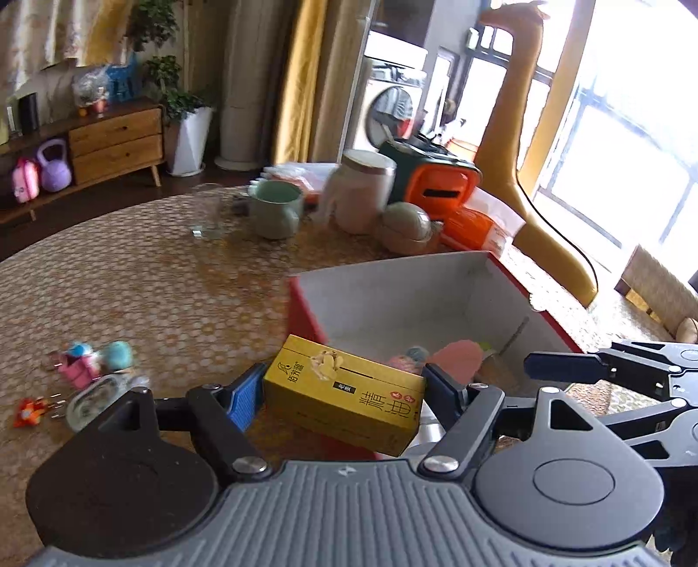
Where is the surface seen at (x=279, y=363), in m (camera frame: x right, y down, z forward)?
(-0.028, 0.031, 0.135)

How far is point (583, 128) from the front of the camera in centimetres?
187.0

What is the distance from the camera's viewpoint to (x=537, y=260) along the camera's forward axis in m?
0.94

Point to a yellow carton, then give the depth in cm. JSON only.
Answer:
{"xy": [349, 405], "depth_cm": 12.4}

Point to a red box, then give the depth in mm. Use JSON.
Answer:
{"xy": [436, 283], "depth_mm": 404}

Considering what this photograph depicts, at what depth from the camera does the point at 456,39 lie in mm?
1958

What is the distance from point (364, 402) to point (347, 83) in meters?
1.80

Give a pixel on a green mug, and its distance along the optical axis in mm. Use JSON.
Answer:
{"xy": [275, 210], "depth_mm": 467}

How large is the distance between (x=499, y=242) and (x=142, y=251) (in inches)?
23.89

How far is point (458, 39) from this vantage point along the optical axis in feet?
6.43

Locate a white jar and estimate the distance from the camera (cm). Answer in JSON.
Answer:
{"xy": [362, 192], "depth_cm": 51.3}

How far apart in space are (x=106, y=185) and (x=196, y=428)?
195.5cm

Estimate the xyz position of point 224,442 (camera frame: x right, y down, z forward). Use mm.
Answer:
(-28, 35, 66)

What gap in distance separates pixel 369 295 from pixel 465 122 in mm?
2896

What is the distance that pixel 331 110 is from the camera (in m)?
1.61

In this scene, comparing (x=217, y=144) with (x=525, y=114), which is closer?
(x=525, y=114)

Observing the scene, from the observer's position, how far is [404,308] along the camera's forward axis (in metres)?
0.41

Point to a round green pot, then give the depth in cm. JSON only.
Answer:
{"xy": [406, 226], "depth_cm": 50.9}

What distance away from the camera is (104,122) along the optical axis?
1.06 m

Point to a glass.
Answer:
(210, 214)

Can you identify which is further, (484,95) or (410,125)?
(484,95)

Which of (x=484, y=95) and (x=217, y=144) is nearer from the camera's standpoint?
(x=217, y=144)

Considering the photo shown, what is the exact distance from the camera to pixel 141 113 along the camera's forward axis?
1.19 meters
